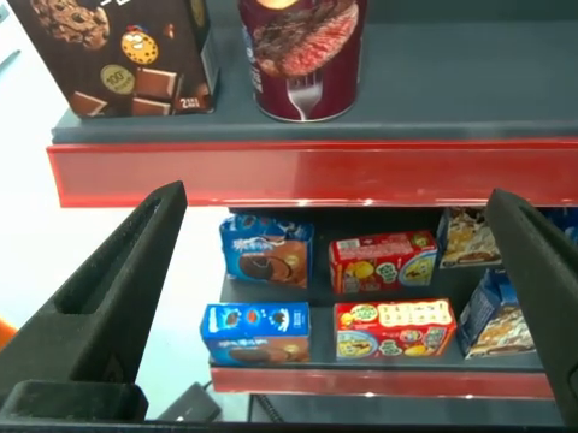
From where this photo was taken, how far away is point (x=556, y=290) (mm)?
It's 89 mm away.
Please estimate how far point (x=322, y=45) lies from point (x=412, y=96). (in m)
Roughly 0.074 m in a straight line.
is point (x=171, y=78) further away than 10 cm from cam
Yes
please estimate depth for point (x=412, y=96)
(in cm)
Maybe 24.4 cm.
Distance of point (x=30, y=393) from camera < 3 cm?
No
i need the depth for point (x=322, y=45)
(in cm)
It's roughly 20.3 cm from the lens.
